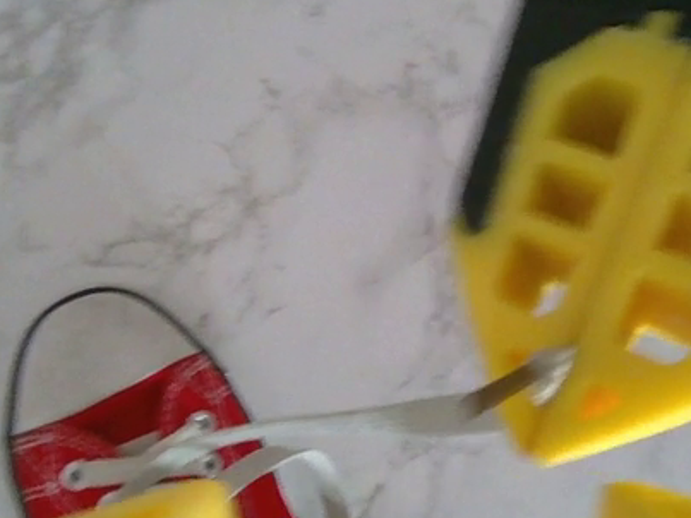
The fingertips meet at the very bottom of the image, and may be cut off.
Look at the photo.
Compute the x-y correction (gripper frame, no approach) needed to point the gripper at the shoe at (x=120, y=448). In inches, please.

Shift 4.1 inches left and 3.4 inches down.

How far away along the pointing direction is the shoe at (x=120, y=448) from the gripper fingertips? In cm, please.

11.0 centimetres along the approach axis.

